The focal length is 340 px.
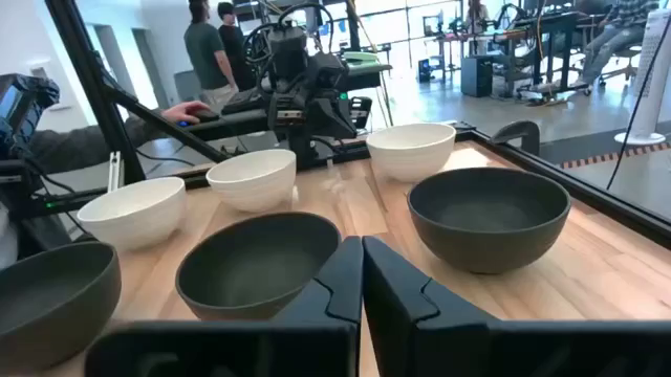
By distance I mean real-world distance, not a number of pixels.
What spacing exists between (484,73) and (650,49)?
241.9 centimetres

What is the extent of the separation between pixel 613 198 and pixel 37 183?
3.383ft

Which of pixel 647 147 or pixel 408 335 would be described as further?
pixel 647 147

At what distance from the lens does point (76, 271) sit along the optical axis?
394 mm

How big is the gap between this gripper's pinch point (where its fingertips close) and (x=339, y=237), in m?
0.211

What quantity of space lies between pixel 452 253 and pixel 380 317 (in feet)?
0.875

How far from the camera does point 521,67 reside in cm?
434.5

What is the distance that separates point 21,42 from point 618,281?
4630 mm

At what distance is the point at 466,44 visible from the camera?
4992 mm

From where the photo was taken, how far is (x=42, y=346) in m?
0.291

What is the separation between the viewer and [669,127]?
8.909 feet

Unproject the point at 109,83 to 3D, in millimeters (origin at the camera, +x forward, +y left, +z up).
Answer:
(641, 423, 204)

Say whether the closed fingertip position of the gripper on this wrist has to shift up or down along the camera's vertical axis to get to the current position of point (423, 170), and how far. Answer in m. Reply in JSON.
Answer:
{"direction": "up", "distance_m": 0.052}

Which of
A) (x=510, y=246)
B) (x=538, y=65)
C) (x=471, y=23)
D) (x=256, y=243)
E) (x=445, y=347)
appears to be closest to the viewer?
(x=445, y=347)

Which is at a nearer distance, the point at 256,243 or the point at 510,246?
the point at 510,246

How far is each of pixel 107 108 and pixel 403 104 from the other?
4.706m

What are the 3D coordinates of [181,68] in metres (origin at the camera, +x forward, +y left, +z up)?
(4.675, 2.078, 1.687)

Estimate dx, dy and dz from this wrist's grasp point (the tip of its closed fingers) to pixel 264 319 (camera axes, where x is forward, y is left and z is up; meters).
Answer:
(0.148, 0.062, -0.079)

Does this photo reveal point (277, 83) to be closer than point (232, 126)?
Yes

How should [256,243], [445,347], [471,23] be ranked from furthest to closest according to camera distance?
1. [471,23]
2. [256,243]
3. [445,347]

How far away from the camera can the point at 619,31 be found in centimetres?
335.1

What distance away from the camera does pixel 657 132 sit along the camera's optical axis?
8.744ft

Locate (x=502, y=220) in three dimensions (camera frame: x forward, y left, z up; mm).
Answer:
(385, -193, -34)

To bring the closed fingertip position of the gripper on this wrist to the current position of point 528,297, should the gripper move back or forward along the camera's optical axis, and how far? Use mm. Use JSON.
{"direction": "forward", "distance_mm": 202}

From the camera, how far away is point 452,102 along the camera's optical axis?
467.9 cm

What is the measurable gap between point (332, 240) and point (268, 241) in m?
0.091

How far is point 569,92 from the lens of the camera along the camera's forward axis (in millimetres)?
4120
